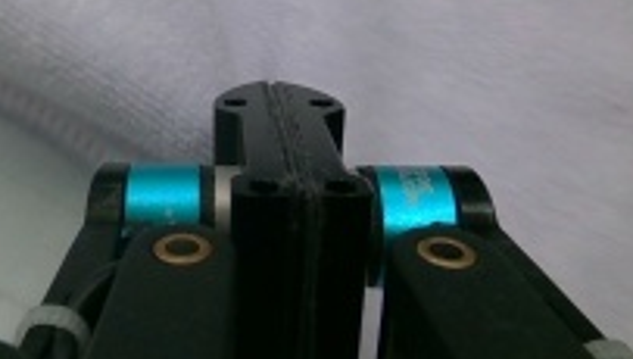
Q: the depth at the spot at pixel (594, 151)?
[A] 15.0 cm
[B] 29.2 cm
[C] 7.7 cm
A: [A]
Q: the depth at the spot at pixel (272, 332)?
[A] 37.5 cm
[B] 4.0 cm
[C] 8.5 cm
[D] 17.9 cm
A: [C]
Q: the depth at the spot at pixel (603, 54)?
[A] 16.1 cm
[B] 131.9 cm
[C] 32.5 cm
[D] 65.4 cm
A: [A]
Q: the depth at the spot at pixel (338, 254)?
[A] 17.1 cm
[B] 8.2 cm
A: [B]
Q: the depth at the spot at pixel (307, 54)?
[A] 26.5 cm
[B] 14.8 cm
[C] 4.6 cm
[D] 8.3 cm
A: [B]
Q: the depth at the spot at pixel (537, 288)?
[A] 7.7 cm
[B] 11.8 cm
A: [A]
